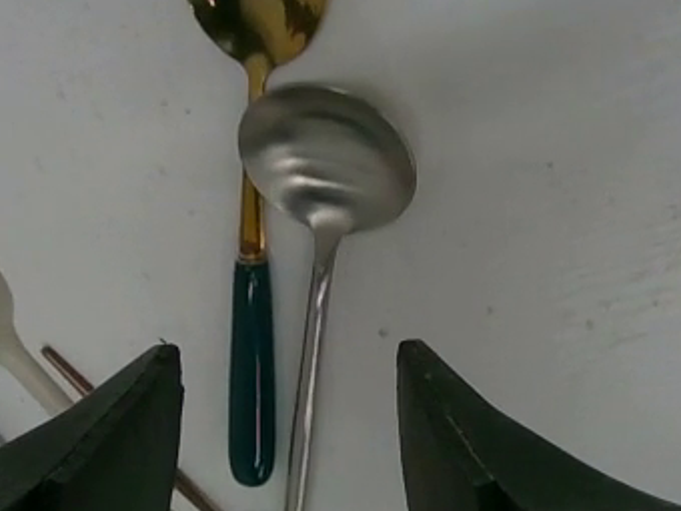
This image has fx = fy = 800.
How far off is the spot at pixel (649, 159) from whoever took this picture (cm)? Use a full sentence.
The z-distance from the camera to the spot at pixel (649, 159) is 19.9 cm.
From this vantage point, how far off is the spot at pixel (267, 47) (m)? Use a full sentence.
The estimated depth of the spot at pixel (267, 47) from the camera is 0.210 m.
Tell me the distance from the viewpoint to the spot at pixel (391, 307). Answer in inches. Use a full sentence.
The camera sees the spot at pixel (391, 307) at a depth of 9.2 in.
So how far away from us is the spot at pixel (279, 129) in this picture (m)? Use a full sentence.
Measured from the camera, the spot at pixel (279, 129) is 0.206 m away.
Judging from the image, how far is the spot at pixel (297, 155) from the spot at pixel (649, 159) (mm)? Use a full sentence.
In the real scene, the spot at pixel (297, 155) and the spot at pixel (649, 159) are separated by 89 mm, point to point.
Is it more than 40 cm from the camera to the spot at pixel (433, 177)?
no
